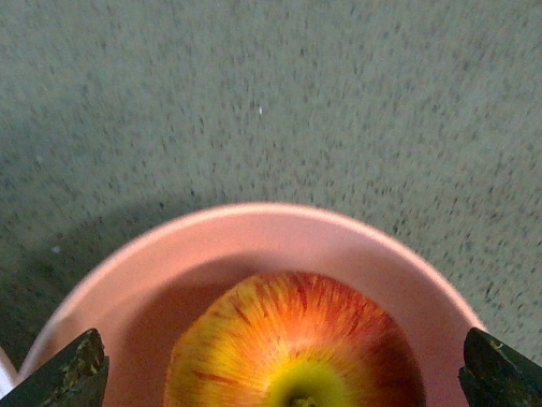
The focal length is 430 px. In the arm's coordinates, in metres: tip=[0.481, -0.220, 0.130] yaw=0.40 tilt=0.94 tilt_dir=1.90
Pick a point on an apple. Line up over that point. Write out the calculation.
Apple: pixel (294, 394)
Where the gripper would land: (273, 336)
Offset right in the picture ≈ 0.004 m
Offset up in the picture ≈ -0.013 m
Picture right, in the arm's axes = (cos(yaw), sin(yaw)) = (cos(0.40), sin(0.40)) = (0.921, 0.389)
Picture up, in the arm's axes = (-sin(yaw), cos(yaw)) = (-0.389, 0.921)
Move = offset right × picture right + offset up × picture up = 0.004 × (0.921, 0.389) + (-0.013) × (-0.389, 0.921) = (0.009, -0.010) m
Target = tip + move = (0.481, -0.220) + (0.009, -0.010) = (0.490, -0.230) m
Distance to move = √(0.009² + (-0.010)²) = 0.013 m
Lined up already (within 0.02 m)? 0.013 < 0.02, so yes
